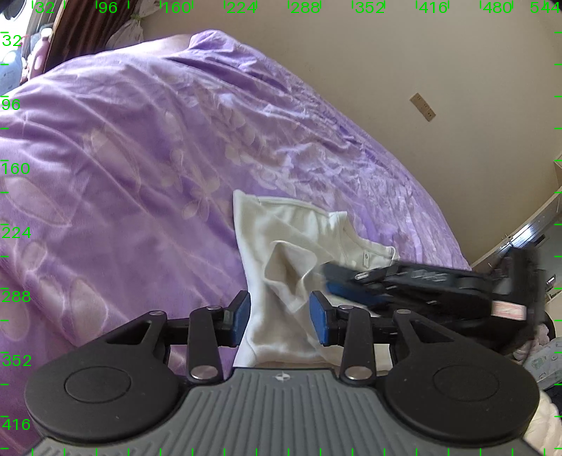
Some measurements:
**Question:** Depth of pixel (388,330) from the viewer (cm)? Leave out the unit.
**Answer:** 9

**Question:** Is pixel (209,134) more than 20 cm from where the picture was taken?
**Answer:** Yes

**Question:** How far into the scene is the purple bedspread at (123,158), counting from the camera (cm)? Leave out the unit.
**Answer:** 21

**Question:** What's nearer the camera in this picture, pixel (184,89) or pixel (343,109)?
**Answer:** pixel (184,89)

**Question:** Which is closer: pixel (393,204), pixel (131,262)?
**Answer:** pixel (131,262)

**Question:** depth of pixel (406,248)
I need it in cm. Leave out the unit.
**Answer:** 62

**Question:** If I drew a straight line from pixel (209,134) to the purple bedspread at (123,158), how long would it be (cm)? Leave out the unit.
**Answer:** 16

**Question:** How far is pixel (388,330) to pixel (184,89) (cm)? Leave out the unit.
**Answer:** 39

